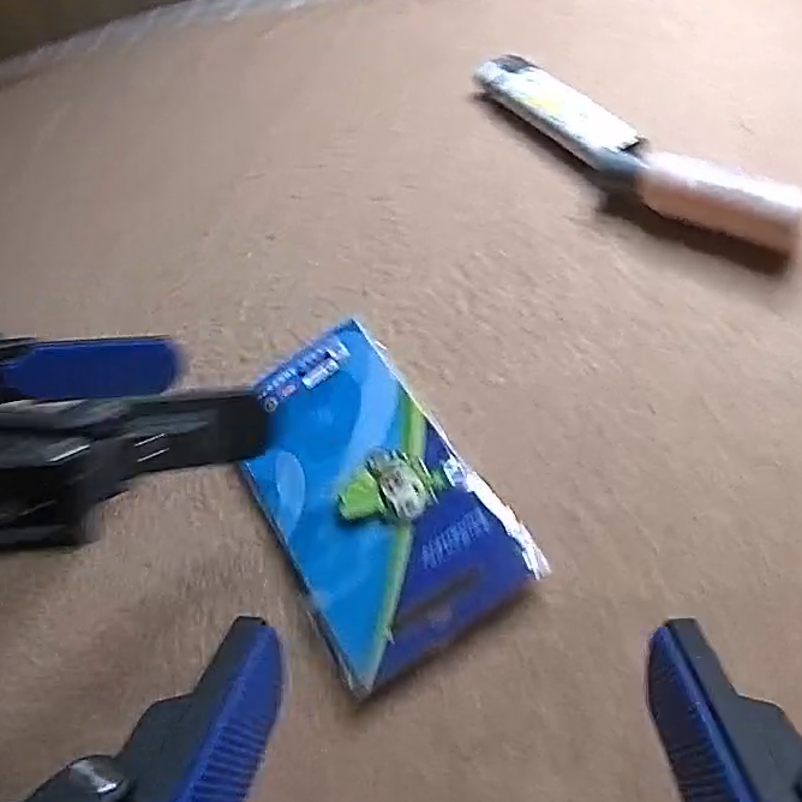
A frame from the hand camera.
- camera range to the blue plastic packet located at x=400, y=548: 20.1cm
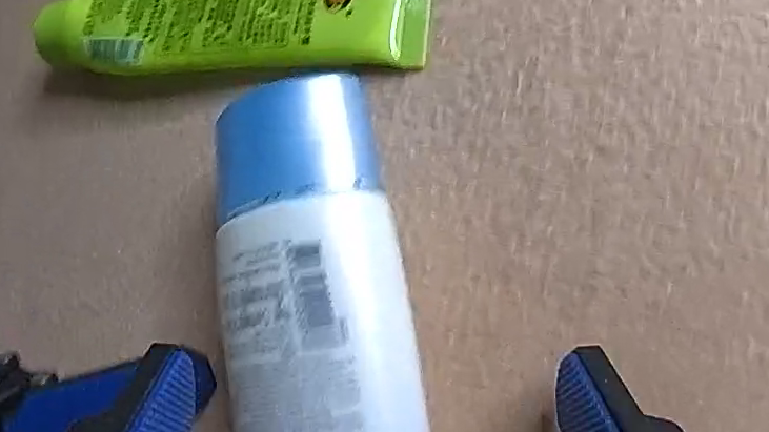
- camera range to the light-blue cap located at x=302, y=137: 14.0cm
